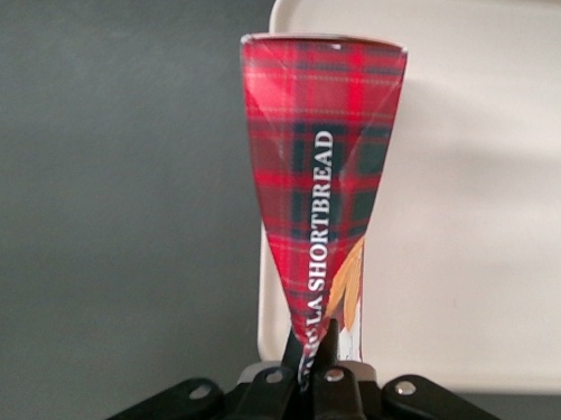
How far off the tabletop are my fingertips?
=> 12.9 centimetres
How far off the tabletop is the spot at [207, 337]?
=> 0.0 centimetres
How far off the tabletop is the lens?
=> 27.8 centimetres
